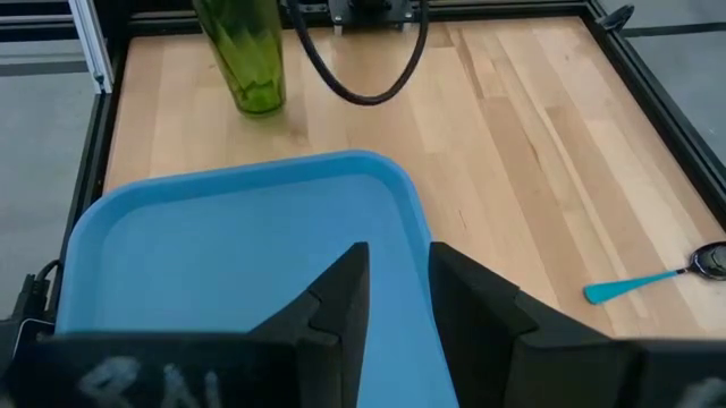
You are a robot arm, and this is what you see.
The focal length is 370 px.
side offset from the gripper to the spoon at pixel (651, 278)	30.9 cm right
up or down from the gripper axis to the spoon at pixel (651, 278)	down
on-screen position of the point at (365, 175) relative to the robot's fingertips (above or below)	above
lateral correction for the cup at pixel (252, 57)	13.3 cm left
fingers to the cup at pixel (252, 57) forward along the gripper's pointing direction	34.1 cm
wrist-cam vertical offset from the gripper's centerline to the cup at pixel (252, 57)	6.6 cm up
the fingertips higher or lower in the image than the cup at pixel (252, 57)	lower
